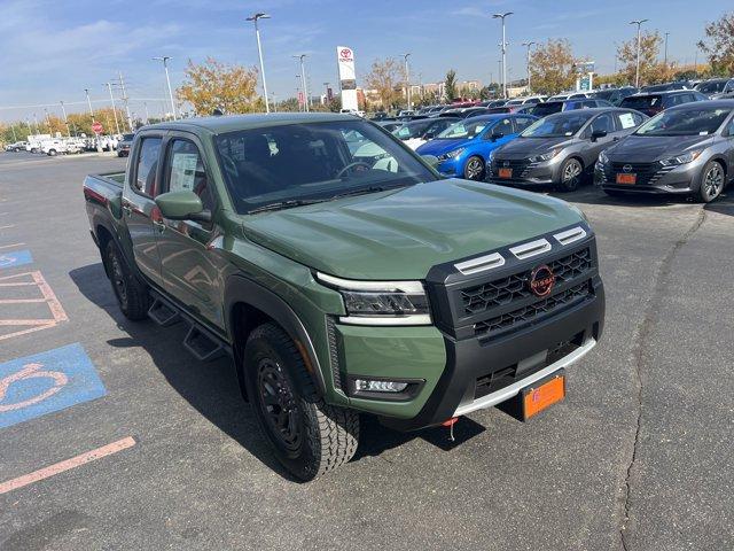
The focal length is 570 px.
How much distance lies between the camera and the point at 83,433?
3.77 m

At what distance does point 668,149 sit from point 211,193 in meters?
8.35

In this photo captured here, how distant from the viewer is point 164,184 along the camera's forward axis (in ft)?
13.9

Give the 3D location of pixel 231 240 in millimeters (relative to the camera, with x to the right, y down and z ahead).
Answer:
(-761, -196, 3215)

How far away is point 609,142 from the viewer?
12.0m

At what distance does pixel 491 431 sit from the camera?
341 cm

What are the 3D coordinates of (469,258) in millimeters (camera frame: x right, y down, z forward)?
(455, -74, 2545)

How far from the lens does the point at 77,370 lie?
4805 millimetres

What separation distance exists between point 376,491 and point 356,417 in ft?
1.37

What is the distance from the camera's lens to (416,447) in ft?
10.9

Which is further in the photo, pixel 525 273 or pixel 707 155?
pixel 707 155

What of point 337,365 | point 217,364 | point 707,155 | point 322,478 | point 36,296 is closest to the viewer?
point 337,365

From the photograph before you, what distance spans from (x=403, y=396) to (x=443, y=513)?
2.26ft

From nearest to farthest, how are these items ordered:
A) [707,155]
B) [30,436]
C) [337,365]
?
[337,365] < [30,436] < [707,155]

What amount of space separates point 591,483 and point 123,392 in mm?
3298

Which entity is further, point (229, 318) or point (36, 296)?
point (36, 296)

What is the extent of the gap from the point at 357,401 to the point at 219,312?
1388 mm

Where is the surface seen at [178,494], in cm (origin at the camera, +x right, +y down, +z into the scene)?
(-100, 116, 305)

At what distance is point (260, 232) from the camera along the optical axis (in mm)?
2994

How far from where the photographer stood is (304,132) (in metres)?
3.93

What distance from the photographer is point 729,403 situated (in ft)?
11.4

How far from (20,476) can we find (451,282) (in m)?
2.77

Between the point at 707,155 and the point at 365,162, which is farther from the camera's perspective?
the point at 707,155
